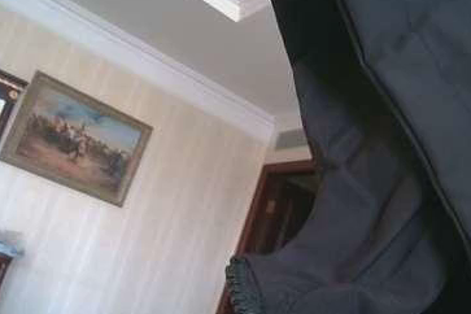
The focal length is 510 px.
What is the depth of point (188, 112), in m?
3.847
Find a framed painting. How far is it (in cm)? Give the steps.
Pixel: (69, 138)
Edges: (17, 114), (138, 163)
Span in pixels = sqrt((138 - 17)**2 + (163 - 114)**2) = 131 px
Physical span ~ 81.1 cm
Distance from the camera = focal length * physical span / span in pixels = 510 * 81.1 / 131 = 315.7 cm
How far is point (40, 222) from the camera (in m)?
3.269
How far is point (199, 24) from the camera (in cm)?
309.6
